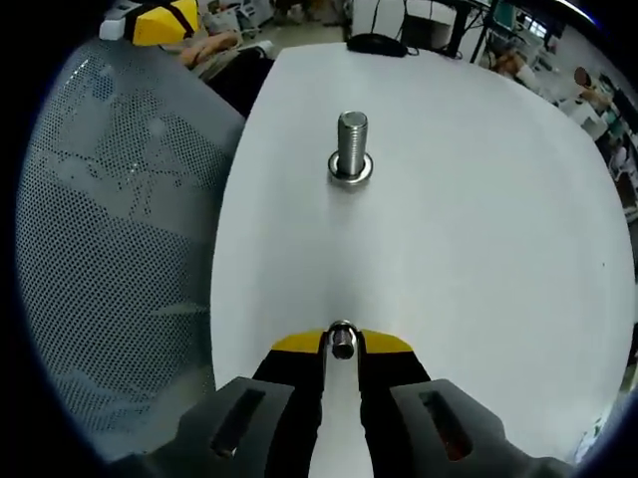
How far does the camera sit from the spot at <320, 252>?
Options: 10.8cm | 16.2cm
16.2cm
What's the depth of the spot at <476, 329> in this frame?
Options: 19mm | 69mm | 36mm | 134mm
134mm
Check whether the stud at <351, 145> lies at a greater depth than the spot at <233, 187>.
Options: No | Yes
No
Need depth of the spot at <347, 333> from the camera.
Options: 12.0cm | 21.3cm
12.0cm
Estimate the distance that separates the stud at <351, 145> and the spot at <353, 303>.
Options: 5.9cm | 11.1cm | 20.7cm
11.1cm
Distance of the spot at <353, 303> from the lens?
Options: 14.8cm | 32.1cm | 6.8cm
14.8cm
